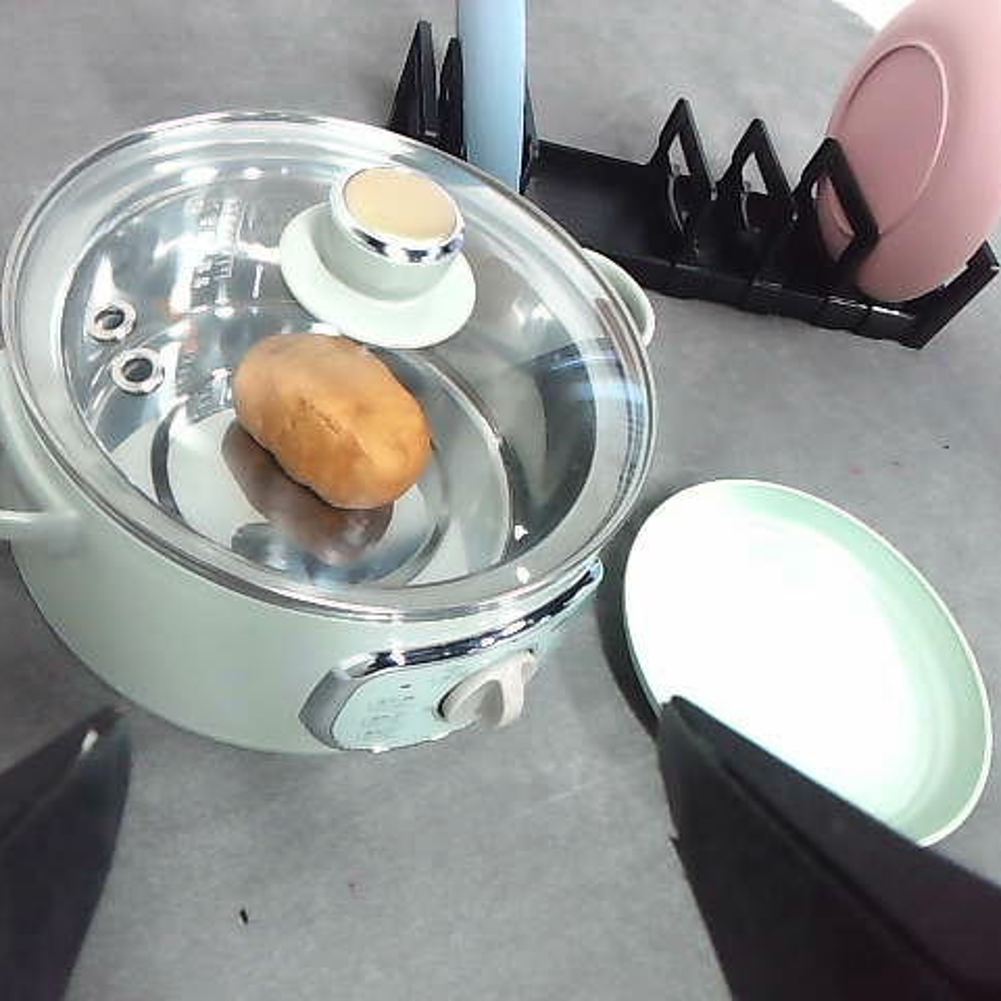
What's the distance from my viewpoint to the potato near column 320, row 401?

approximately 15.1 inches

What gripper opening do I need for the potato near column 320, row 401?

approximately 2.4 inches

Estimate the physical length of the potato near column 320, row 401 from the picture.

approximately 3.5 inches

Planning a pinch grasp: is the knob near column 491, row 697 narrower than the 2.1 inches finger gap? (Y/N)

Y

